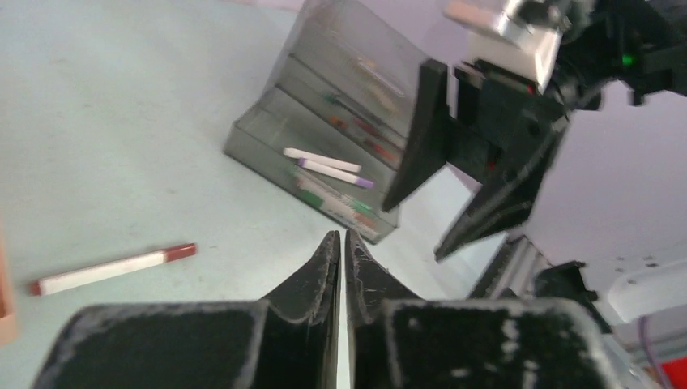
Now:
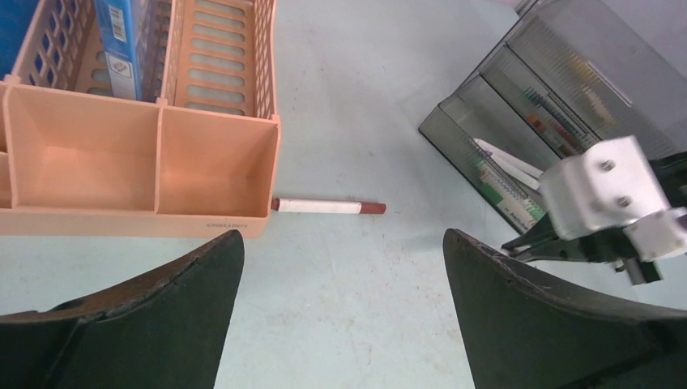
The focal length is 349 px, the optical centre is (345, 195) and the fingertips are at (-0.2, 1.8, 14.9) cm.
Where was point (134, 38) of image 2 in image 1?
out of view
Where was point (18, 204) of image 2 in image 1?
out of view
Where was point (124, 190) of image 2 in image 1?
out of view
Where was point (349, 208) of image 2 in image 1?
[150, 260]
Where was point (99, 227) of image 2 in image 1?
out of view
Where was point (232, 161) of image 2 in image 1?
out of view
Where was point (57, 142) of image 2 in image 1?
out of view
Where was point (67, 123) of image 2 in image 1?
out of view
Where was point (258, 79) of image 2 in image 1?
out of view
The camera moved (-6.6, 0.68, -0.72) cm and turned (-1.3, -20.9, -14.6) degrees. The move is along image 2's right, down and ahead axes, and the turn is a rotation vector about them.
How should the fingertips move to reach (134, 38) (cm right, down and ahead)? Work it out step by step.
Match in image 1: out of view, so can't triangulate
Depth ~ 20.5 cm
Right of the camera ~ -12.6 cm
Down from the camera ~ -9.4 cm
From the fingertips = (right, down, depth) - fingertips = (-12.6, -9.4, 20.5) - (-0.2, 1.8, 14.9) = (-12.4, -11.2, 5.6) cm
Between the fingers? no
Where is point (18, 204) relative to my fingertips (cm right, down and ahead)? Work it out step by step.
Match in image 1: out of view, so can't triangulate
Depth ~ 22.0 cm
Right of the camera ~ -20.9 cm
Down from the camera ~ 0.6 cm
From the fingertips = (right, down, depth) - fingertips = (-20.9, 0.6, 22.0) - (-0.2, 1.8, 14.9) = (-20.7, -1.2, 7.1) cm
Between the fingers? no
